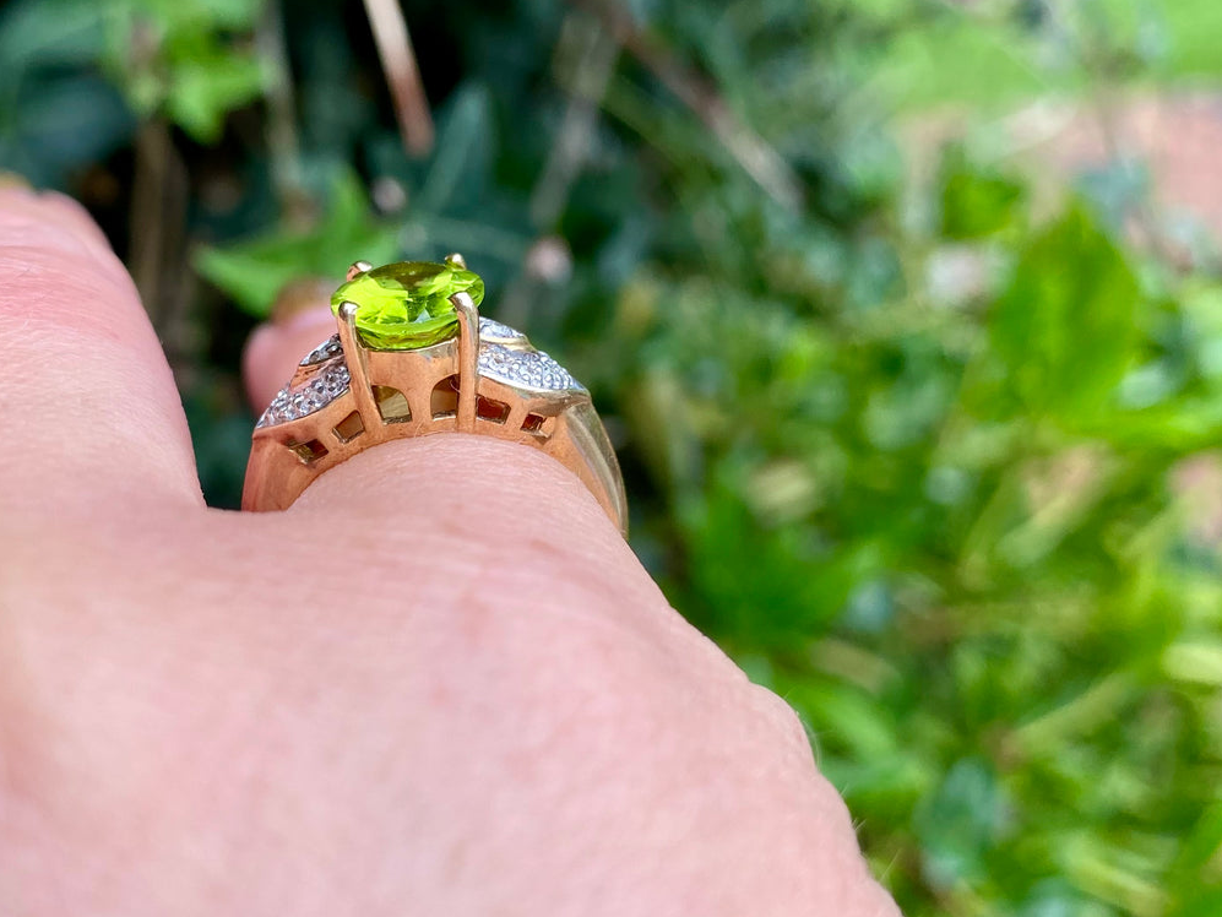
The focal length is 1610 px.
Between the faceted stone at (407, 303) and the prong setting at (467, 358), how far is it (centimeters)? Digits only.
0.5
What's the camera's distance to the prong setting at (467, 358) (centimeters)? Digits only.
9.2
